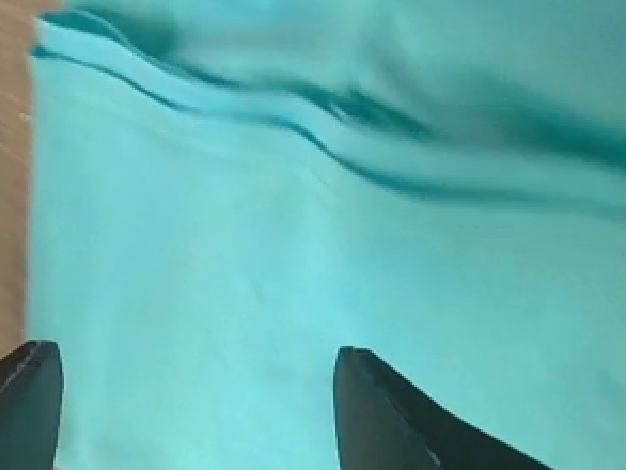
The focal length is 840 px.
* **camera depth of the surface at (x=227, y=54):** 25 centimetres
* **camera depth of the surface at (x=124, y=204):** 28 centimetres
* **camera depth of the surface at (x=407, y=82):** 23 centimetres
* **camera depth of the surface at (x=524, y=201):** 21 centimetres
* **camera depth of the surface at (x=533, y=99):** 21 centimetres
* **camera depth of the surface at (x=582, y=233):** 21 centimetres
